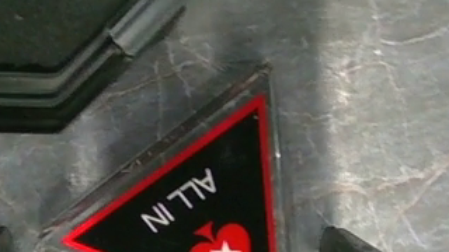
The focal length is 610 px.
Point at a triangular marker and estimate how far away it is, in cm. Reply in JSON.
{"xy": [174, 230], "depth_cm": 14.3}
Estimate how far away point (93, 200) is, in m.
0.143
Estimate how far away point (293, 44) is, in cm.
13.6
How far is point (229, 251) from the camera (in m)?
0.145
